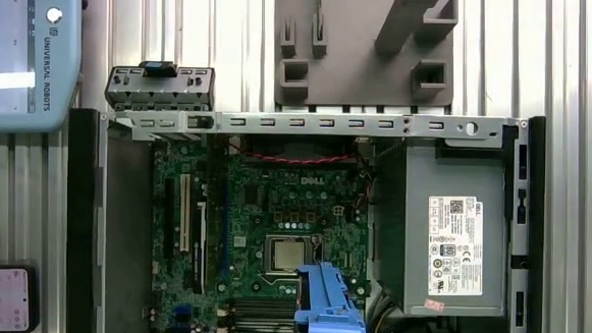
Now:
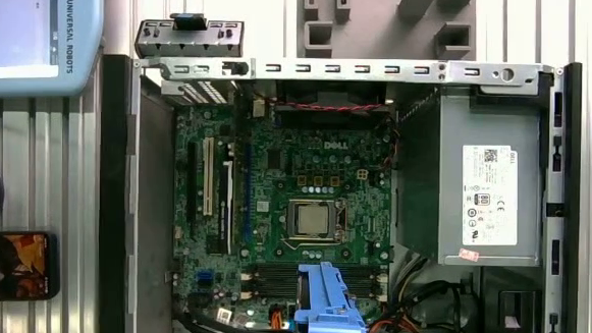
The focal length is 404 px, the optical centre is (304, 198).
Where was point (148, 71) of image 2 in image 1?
[118, 119]
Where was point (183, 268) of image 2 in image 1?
[161, 303]
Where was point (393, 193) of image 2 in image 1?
[370, 228]
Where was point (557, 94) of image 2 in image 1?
[522, 146]
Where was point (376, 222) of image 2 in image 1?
[352, 257]
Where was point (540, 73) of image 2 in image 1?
[504, 127]
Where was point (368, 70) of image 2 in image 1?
[332, 124]
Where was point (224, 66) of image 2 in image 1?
[190, 120]
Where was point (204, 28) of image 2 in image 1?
[174, 75]
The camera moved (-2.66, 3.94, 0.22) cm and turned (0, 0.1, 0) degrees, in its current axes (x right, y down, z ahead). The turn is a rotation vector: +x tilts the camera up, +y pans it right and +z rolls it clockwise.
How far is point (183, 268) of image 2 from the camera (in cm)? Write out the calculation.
Same point in image 1: (161, 303)
Lens distortion: small
With the camera's turn undone = (161, 303) rotated by (0, -0.1, 0) degrees = (160, 303)
Shift in y = 303 - 268 = 35 px
Pixels from centre = 303 - 198 = 105 px
Depth = (focal length × move down - pixels from centre × move ahead) / shift = (404 × 3.94 - 105 × 0.22) / 35 = (1591.76 - 23.1) / 35 = 1568.66 / 35 = 44.8 cm
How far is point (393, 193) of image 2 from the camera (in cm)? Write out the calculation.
Same point in image 1: (370, 228)
Lens distortion: small
With the camera's turn undone = (370, 228) rotated by (0, -0.1, 0) degrees = (369, 228)
Shift in y = 228 - 193 = 35 px
Pixels from centre = 228 - 198 = 30 px
Depth = (focal length × move down - pixels from centre × move ahead) / shift = (404 × 3.94 - 30 × 0.22) / 35 = (1591.76 - 6.6) / 35 = 1585.16 / 35 = 45.3 cm
